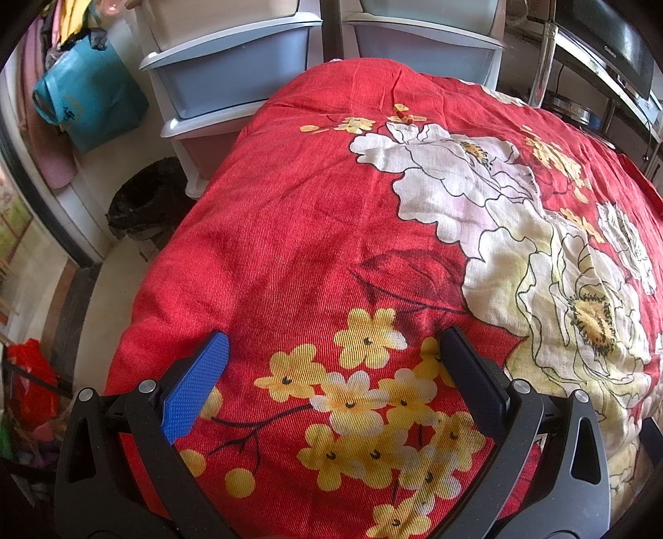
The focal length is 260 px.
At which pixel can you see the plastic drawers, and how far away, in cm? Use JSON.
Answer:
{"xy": [232, 75], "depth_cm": 28.4}

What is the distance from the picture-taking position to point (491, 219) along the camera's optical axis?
106 mm

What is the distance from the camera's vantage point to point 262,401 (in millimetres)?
77

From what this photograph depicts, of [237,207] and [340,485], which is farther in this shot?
[237,207]

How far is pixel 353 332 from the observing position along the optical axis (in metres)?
0.086

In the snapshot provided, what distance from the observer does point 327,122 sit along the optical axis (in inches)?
6.32

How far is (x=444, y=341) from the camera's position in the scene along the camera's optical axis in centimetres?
8.3

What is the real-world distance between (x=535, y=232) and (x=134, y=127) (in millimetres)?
1513

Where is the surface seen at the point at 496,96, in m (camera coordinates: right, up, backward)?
(0.242, 0.247, -0.250)

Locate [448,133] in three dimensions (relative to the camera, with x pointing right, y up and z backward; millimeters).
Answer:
(90, 101, -161)

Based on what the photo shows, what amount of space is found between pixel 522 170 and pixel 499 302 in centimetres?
10.4

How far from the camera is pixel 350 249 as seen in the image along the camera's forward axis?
0.098m

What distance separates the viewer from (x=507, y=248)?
3.90 inches

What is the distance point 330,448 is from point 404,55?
508 mm

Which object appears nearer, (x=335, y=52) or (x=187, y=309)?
(x=187, y=309)

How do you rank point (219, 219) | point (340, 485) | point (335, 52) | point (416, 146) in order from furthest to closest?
point (335, 52) > point (416, 146) > point (219, 219) > point (340, 485)

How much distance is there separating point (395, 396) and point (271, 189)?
0.333 feet

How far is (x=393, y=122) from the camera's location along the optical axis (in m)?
0.166

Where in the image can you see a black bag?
(143, 203)
